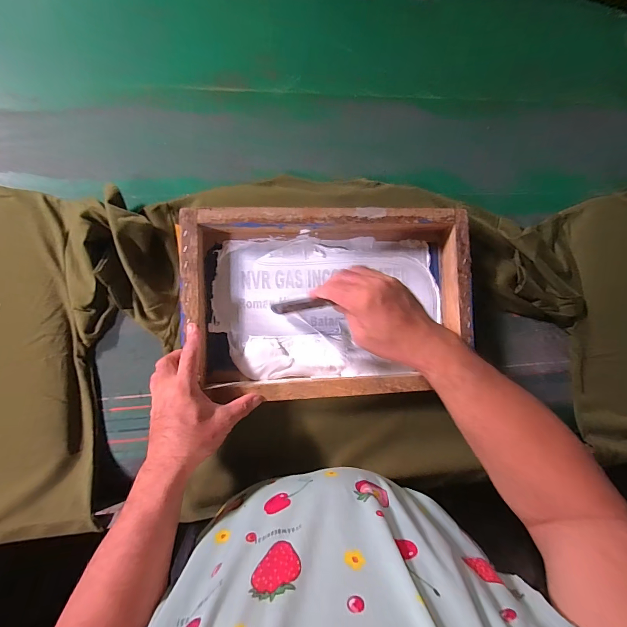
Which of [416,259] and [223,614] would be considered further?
[416,259]

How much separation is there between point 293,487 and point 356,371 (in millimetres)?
183

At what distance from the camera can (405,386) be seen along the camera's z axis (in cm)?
49.4

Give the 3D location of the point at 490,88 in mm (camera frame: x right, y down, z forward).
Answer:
(329, -417, 629)

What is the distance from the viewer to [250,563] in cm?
30.6

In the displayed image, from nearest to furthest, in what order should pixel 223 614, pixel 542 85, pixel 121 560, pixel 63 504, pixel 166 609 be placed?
pixel 223 614
pixel 166 609
pixel 121 560
pixel 63 504
pixel 542 85

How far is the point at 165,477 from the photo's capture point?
0.362m

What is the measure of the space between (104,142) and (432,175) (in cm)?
54.5

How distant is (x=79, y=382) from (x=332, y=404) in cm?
36.9

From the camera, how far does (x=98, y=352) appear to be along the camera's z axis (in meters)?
0.491

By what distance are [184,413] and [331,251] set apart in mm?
313

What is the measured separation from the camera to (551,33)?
0.615 metres

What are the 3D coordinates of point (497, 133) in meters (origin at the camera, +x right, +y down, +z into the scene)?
(0.340, -0.333, 0.625)

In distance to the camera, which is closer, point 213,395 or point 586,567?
point 586,567

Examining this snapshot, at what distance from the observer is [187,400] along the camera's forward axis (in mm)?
399

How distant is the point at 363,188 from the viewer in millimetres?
549

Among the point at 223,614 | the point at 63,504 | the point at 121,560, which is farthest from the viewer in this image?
the point at 63,504

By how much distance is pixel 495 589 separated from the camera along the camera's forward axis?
27.6 cm

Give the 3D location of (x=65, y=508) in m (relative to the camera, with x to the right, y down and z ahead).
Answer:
(-0.336, 0.264, 0.459)

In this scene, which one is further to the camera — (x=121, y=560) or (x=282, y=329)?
(x=282, y=329)

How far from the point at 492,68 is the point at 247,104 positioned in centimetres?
45.3

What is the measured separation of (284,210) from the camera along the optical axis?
1.597ft

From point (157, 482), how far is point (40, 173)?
1.573ft
